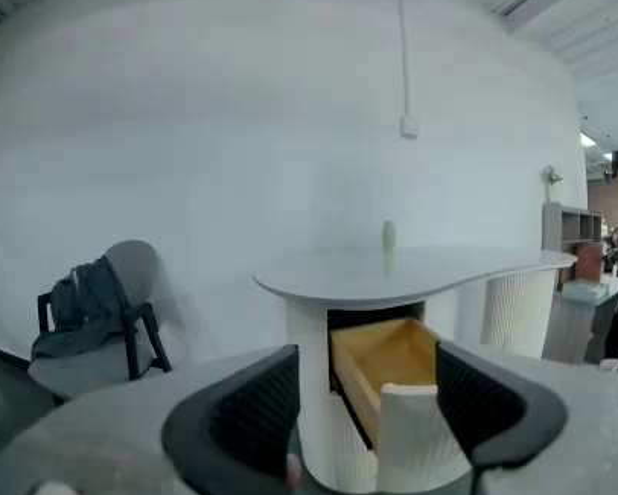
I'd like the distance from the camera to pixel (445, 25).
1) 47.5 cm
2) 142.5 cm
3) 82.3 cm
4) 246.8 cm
3)
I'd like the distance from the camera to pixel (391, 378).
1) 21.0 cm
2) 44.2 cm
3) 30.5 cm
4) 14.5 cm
2)
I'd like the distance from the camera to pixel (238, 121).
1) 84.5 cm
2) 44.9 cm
1)
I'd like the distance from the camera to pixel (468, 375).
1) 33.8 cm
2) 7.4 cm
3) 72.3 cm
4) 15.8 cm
2)
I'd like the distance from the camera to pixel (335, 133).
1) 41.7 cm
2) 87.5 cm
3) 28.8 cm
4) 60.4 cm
2)
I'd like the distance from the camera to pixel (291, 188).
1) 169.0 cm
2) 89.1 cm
2)
